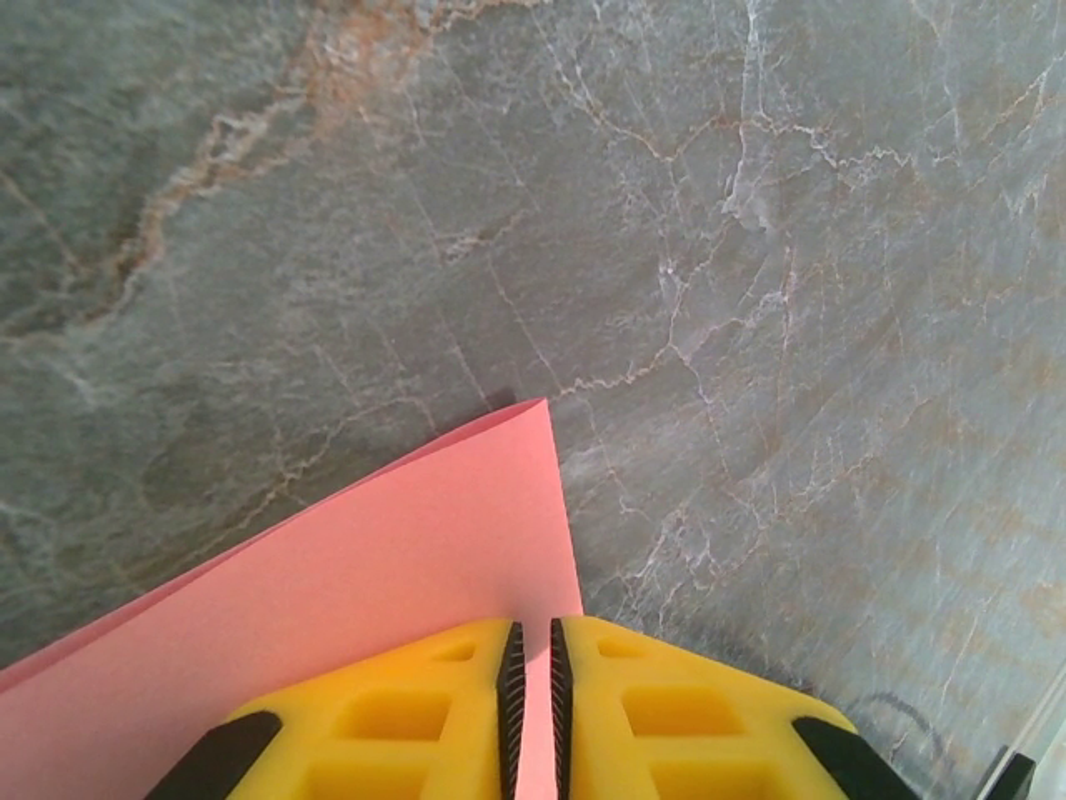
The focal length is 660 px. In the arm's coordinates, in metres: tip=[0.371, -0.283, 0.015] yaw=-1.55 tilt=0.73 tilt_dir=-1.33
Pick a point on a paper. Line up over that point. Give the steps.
Paper: pixel (453, 537)
Spot straight below the gripper: (531, 643)
Gap right in the picture ≈ -0.012 m
Gap up in the picture ≈ 0.021 m
Picture right, in the arm's axes = (cos(yaw), sin(yaw)) = (cos(-1.55), sin(-1.55)) = (0.021, -1.000)
Picture up, in the arm's axes = (-sin(yaw), cos(yaw)) = (1.000, 0.021)
Move = gap right × picture right + gap up × picture up = -0.012 × (0.021, -1.000) + 0.021 × (1.000, 0.021) = (0.021, 0.012) m
New position = tip + move = (0.371, -0.283) + (0.021, 0.012) = (0.392, -0.271) m
Distance to move = √(0.021² + 0.012²) = 0.024 m
Lined up before moving (within 0.02 m)? 0.024 ≥ 0.02, so no
